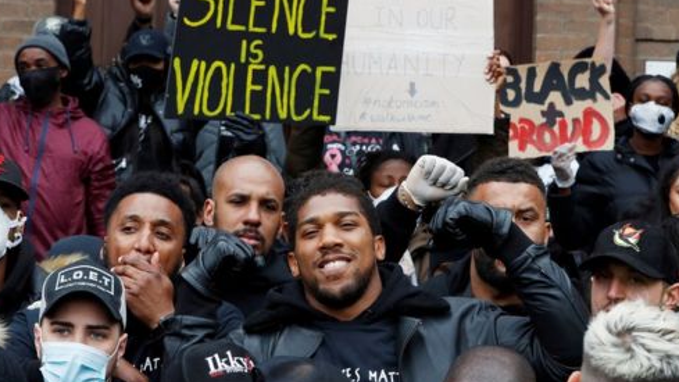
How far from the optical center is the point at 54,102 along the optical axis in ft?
29.3

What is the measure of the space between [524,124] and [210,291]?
3.16 metres

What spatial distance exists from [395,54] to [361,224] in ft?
9.27

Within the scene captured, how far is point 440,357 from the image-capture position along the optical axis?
5.95 metres

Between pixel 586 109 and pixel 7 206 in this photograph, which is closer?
pixel 7 206

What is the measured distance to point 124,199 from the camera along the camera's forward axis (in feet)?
22.8

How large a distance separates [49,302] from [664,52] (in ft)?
22.6

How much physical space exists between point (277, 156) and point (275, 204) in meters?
1.54

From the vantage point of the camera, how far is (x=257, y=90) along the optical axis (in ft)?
27.4

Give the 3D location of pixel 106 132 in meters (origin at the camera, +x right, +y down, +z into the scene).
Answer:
(-1.13, -0.28, 9.26)

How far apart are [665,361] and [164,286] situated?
2417mm

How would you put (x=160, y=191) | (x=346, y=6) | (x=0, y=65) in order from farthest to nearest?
(x=0, y=65) > (x=346, y=6) > (x=160, y=191)

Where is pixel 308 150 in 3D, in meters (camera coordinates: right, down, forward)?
(-0.14, -0.19, 8.88)

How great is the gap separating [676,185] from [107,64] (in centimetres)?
462

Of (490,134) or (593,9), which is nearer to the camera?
(490,134)

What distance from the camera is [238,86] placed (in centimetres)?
832

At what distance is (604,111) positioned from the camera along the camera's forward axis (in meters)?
9.09

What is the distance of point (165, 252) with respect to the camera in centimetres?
679

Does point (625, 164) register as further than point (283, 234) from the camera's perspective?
Yes

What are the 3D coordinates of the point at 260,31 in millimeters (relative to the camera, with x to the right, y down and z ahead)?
(-349, -704, 8403)

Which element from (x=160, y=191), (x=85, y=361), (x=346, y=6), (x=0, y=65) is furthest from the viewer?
(x=0, y=65)

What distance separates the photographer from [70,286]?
587 cm

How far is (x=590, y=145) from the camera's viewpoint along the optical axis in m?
8.95
